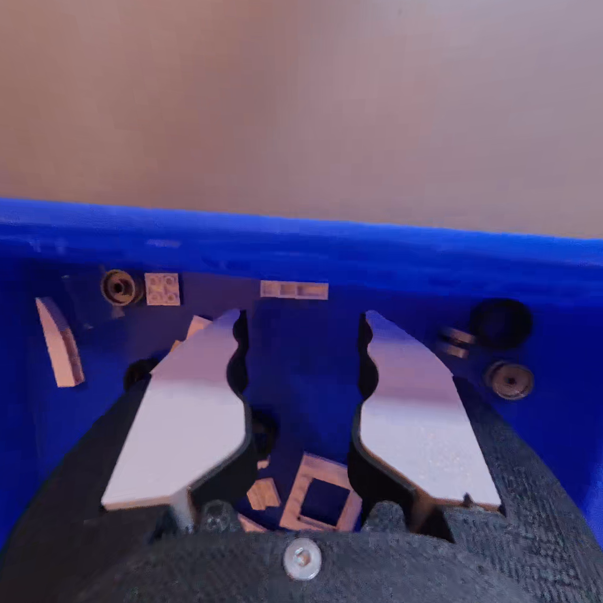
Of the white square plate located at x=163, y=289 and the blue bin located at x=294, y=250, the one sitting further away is the white square plate.
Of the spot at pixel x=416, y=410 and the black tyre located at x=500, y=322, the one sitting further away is the black tyre located at x=500, y=322.
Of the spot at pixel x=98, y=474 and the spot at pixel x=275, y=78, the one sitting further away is the spot at pixel x=275, y=78.
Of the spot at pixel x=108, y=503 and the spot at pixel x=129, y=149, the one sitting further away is the spot at pixel x=129, y=149.
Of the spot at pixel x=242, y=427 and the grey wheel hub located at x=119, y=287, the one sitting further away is the grey wheel hub located at x=119, y=287.
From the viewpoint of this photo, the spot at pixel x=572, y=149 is 14.9 cm away.
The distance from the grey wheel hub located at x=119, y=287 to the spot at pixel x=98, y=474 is 12.0 cm.
